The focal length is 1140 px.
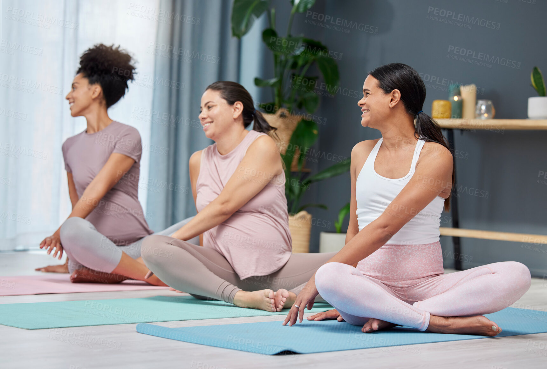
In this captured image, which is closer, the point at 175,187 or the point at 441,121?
the point at 441,121

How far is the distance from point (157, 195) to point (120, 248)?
321cm

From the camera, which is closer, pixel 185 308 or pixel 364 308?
pixel 364 308

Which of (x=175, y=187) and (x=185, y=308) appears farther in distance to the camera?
(x=175, y=187)

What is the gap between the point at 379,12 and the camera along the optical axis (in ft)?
26.1

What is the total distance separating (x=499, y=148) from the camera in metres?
6.65

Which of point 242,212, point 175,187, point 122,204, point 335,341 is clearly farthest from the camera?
point 175,187

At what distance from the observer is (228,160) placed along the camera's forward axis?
393cm

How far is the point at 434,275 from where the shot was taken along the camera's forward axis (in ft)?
9.32

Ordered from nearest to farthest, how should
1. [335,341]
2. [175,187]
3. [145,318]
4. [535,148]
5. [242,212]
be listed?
[335,341] → [145,318] → [242,212] → [535,148] → [175,187]

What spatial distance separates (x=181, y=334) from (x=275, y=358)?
1.19ft

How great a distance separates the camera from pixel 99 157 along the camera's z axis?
15.7ft

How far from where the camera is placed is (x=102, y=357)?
2027 millimetres

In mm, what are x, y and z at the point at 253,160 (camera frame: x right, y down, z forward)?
(-65, -77, 3730)

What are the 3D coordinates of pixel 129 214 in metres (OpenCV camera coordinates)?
(-0.60, 0.13, 4.79)

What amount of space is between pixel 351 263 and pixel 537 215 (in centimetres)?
382

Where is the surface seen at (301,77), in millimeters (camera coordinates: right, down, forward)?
(194, -733, 7844)

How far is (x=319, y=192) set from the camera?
8.55 metres

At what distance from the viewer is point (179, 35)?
771 cm

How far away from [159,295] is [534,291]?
1793 mm

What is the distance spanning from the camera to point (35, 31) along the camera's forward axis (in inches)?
267

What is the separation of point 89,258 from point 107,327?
5.43ft

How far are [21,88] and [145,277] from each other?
3195mm
